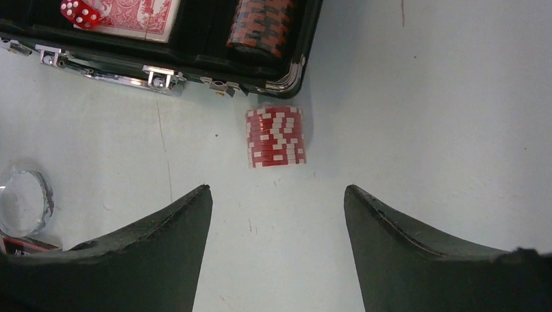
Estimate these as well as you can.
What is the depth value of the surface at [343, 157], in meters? Roughly 0.21 meters.
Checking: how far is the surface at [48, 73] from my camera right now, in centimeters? Roughly 28 centimeters from the viewpoint.
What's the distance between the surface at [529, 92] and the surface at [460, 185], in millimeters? Roughly 73 millimeters in a straight line.
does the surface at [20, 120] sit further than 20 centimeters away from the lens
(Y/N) Y
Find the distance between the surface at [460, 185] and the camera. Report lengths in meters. It's roughly 0.19 meters from the lens.
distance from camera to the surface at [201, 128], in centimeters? 24 centimeters.
